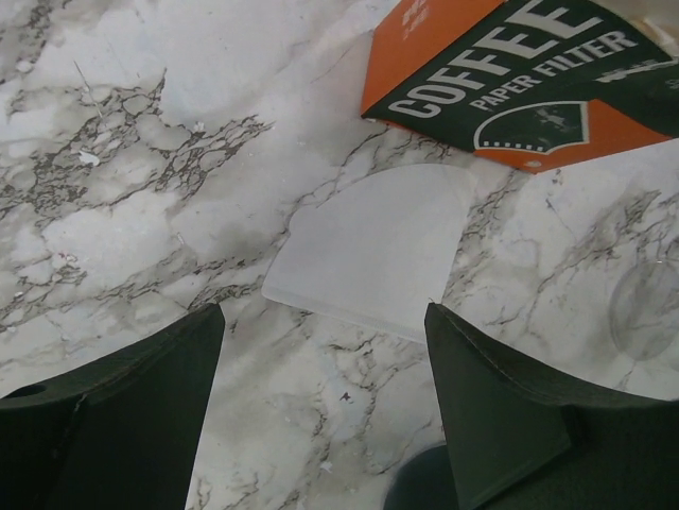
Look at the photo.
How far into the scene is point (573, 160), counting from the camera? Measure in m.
I'd say 0.245 meters.
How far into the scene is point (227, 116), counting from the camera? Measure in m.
I'd say 0.221 meters.
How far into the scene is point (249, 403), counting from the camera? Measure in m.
I'd say 0.244 meters.
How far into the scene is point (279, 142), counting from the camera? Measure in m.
I'd say 0.231 meters.
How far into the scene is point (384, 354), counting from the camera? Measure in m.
I'd say 0.268 meters.
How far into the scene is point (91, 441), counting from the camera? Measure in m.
I'd say 0.071 meters.
